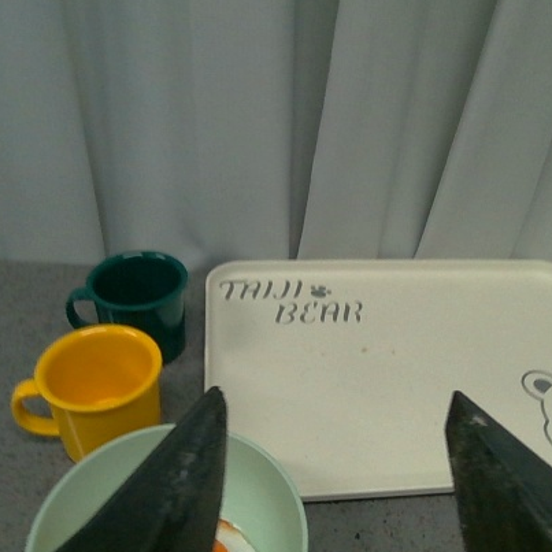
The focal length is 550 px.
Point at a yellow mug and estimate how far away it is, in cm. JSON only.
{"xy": [97, 382], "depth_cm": 37.0}
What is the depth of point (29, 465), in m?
0.36
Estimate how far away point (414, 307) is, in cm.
51.8
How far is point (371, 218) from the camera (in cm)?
52.7
